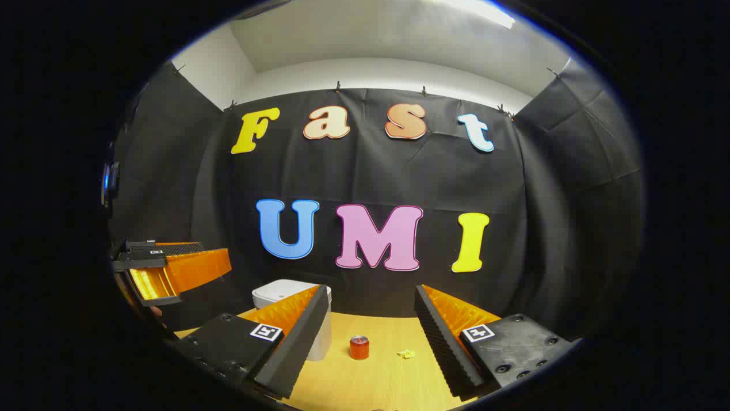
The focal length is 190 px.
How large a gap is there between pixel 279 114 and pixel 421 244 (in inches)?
45.98

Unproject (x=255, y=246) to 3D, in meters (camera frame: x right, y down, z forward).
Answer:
(-0.573, 0.236, 0.812)

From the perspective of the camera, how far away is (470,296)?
2.482ft

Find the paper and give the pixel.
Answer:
(405,354)

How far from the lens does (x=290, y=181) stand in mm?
880

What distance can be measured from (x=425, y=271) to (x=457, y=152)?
72.3 cm

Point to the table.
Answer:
(364, 378)

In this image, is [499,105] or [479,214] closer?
[479,214]

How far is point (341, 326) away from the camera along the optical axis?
0.668 m

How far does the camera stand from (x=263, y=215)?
829mm

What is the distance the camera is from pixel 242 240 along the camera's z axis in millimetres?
819

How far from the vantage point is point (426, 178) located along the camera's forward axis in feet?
2.787

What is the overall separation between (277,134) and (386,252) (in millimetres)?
934

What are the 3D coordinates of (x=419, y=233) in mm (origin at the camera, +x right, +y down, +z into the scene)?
(251, 149, 813)

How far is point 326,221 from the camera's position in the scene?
0.857 m

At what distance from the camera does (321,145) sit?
90.1 cm

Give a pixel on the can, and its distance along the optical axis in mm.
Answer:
(359, 347), 434 mm

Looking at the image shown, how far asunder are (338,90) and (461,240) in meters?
1.231

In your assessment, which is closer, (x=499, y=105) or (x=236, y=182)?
(x=236, y=182)
